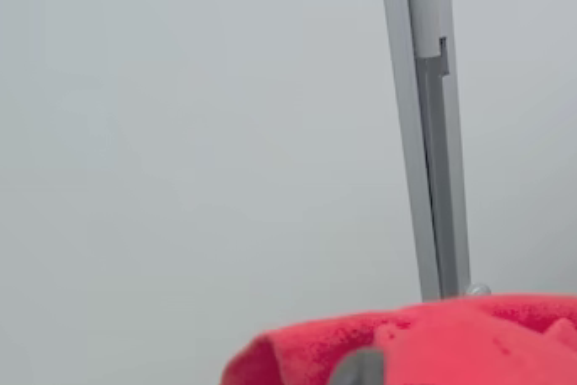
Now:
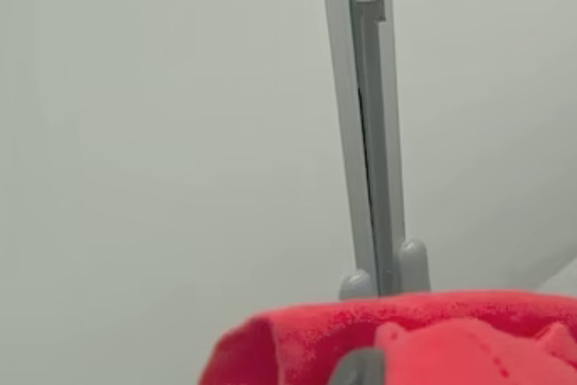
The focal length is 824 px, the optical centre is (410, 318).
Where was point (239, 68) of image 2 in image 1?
[311, 127]
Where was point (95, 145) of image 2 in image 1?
[178, 204]
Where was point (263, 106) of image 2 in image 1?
[334, 162]
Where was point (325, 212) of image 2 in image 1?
[393, 261]
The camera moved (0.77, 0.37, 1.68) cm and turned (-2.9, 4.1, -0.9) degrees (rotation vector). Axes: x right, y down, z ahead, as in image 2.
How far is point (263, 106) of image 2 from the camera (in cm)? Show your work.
Same point in image 1: (334, 162)
Lens distortion: small
With the camera's turn undone = (334, 162) rotated by (2.9, -4.1, 0.9) degrees = (276, 115)
Parallax in x = 276 - 263 = 13 px
Pixels from centre = 276 - 410 = -134 px
Depth = (focal length * move right - pixels from centre * move ahead) / parallax = (824 * 0.77 - (-134) * 1.68) / 13 = (634.48 - (-225.12)) / 13 = 859.6 / 13 = 66.1 cm
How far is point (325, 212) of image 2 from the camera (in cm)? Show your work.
Same point in image 1: (393, 261)
Lens distortion: small
With the camera's turn undone = (393, 261) rotated by (2.9, -4.1, 0.9) degrees = (335, 218)
Parallax in x = 335 - 325 = 10 px
Pixels from centre = 335 - 410 = -75 px
Depth = (focal length * move right - pixels from centre * move ahead) / parallax = (824 * 0.77 - (-75) * 1.68) / 10 = (634.48 - (-126)) / 10 = 760.48 / 10 = 76.0 cm
